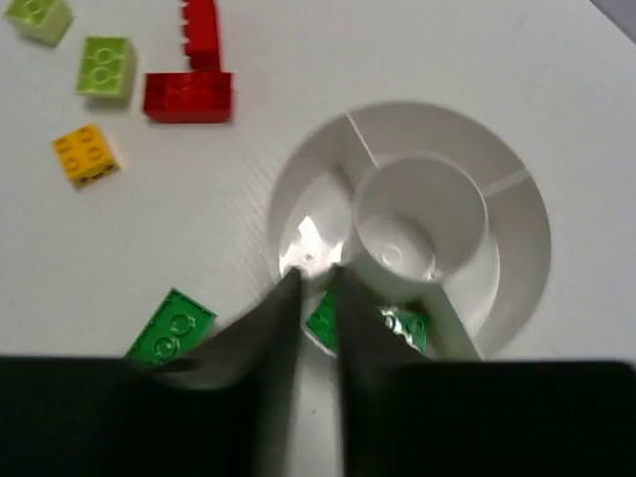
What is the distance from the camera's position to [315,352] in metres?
0.320

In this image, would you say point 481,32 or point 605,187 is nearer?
point 605,187

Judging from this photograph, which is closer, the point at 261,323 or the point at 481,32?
the point at 261,323

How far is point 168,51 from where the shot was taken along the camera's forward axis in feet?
1.239

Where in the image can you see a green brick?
(406, 326)

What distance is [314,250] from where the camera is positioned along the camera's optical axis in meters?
0.324

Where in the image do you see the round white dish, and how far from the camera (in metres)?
(524, 205), 0.268 metres

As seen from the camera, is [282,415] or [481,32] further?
[481,32]

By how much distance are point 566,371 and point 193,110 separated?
34.4cm

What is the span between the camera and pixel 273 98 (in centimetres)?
36.8

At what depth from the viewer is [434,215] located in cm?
28.5

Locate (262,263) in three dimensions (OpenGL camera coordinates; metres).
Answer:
(-0.038, -0.017, -0.336)

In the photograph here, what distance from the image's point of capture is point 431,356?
0.257 m

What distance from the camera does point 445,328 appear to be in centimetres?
25.0

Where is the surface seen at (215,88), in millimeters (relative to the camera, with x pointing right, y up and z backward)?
(-74, 108, -349)

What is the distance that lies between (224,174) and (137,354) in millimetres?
135

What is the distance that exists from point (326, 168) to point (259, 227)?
0.214ft

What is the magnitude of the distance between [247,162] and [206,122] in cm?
4.5

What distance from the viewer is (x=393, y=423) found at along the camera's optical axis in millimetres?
32
